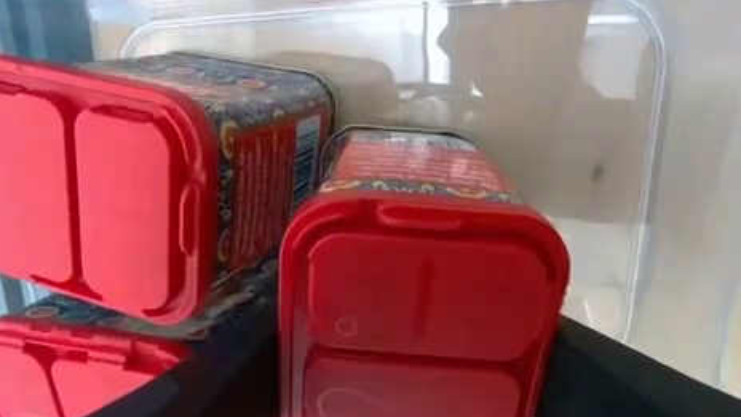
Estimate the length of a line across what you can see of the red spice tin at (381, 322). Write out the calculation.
True span ≈ 4.4 cm
Opposite edges: (280, 316), (553, 334)
Span in pixels = √((553 − 280)² + (334 − 316)²) = 274 px
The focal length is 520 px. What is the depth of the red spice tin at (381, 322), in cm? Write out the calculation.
Distance from the camera = focal length × true span / span in pixels = 520 × 4.4 / 274 = 8.4 cm
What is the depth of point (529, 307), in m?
0.08
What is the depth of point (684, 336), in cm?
15.7
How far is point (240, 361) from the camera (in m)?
0.08
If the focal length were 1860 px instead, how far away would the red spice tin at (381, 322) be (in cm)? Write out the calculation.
Distance from the camera = focal length × true span / span in pixels = 1860 × 4.4 / 274 = 29.9 cm
